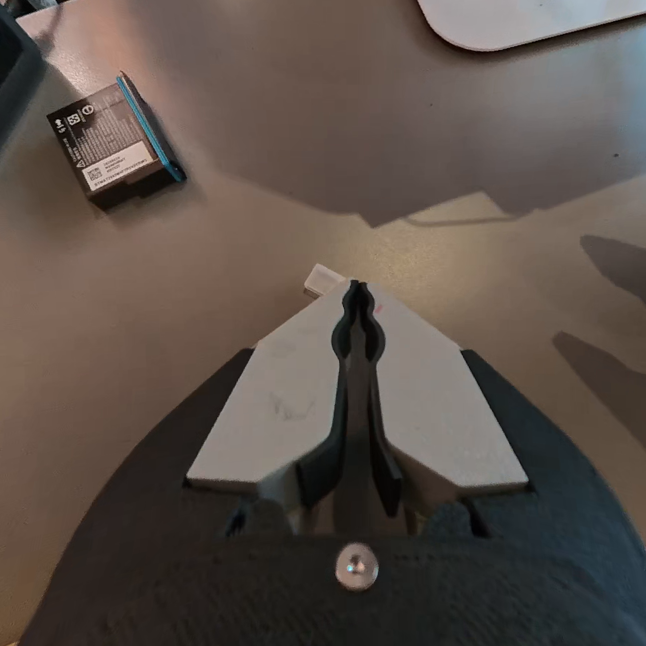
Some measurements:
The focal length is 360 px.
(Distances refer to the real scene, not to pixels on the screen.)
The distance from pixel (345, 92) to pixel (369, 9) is 2.2 inches.
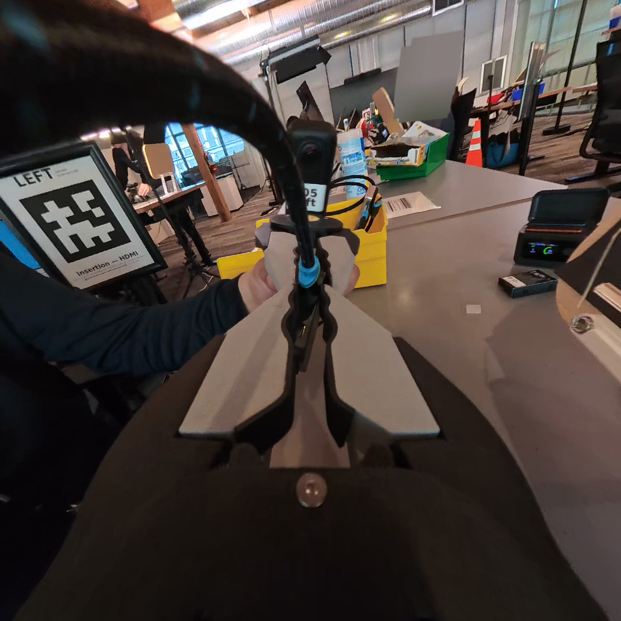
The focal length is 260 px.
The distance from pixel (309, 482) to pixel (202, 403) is 1.4 inches.
